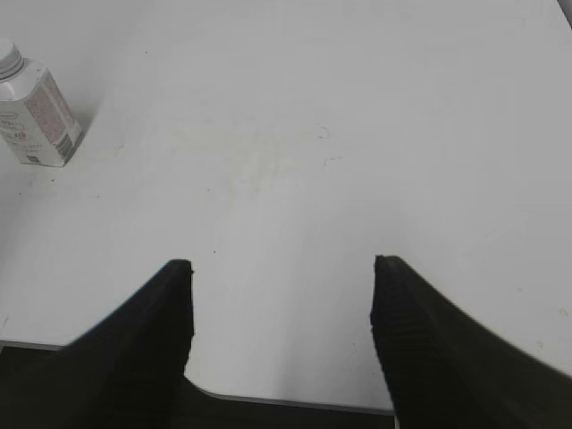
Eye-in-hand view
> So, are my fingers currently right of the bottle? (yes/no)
yes
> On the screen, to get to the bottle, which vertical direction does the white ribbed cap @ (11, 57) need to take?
down
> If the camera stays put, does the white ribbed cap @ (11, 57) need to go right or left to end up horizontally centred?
right
